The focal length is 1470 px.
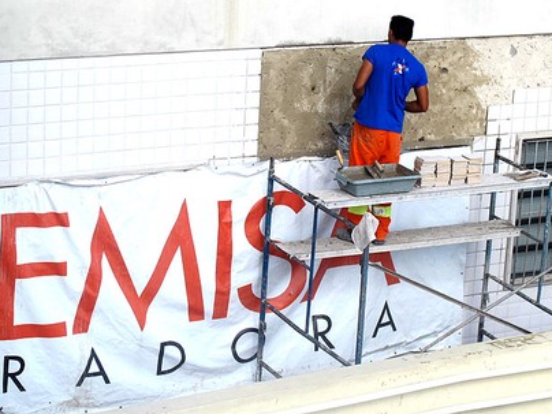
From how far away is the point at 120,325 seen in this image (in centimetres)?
1178

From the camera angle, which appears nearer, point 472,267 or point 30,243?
point 30,243

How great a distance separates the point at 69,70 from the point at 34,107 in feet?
1.25

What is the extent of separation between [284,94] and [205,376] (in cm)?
244

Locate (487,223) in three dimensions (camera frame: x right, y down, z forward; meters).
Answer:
(1.88, 0.15, 13.13)

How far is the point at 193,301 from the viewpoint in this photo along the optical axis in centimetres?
1206

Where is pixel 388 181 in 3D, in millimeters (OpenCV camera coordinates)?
(897, -206, 11731)

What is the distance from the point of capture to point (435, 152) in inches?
508

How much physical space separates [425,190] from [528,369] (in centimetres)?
170

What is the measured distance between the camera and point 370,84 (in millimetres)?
12021

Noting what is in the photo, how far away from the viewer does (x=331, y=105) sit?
12.4 m

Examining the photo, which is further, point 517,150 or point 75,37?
point 517,150

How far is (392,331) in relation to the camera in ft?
42.9

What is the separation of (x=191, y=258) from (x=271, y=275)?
80 cm

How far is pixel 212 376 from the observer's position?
486 inches

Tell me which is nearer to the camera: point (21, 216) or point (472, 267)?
point (21, 216)

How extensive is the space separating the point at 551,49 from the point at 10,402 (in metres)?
5.64

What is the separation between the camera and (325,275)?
1263cm

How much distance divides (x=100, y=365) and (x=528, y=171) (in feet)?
13.0

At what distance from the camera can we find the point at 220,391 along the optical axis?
10.4 m

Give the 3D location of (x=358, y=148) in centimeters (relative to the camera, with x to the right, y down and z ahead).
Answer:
(68, -49, 1219)
